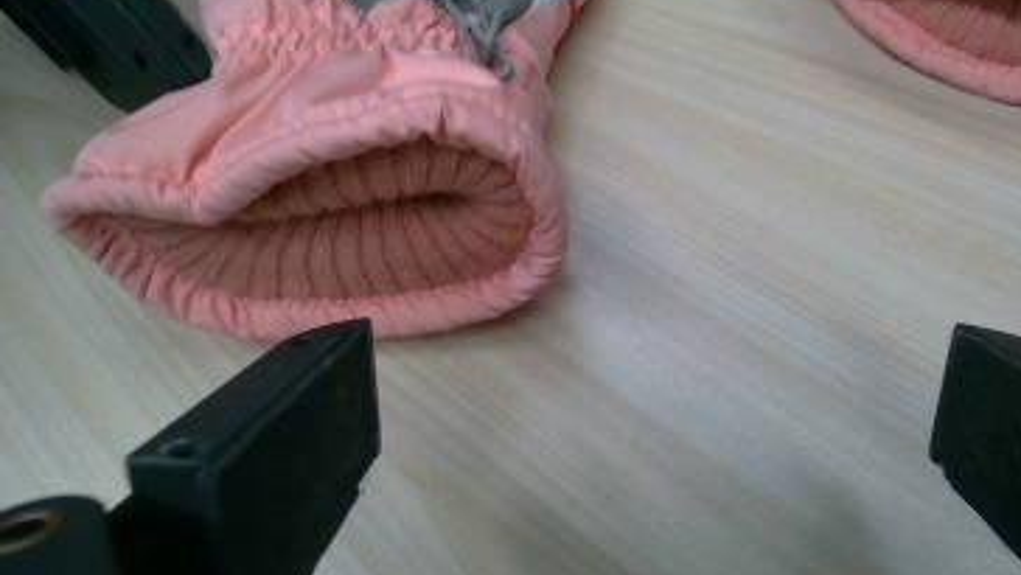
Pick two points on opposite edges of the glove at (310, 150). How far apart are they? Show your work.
True size: about 8.8 cm
Edges: (82, 150), (542, 150)
Size in the image = 542 - 82 = 460 px
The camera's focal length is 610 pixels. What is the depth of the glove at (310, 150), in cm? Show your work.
Depth = focal length * true size / size in the image = 610 * 8.8 / 460 = 11.7 cm
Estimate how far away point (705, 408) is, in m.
0.127
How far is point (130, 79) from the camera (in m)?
0.141
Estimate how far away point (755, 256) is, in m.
0.145
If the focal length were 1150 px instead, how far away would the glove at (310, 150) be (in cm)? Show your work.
Depth = focal length * true size / size in the image = 1150 * 8.8 / 460 = 22.0 cm
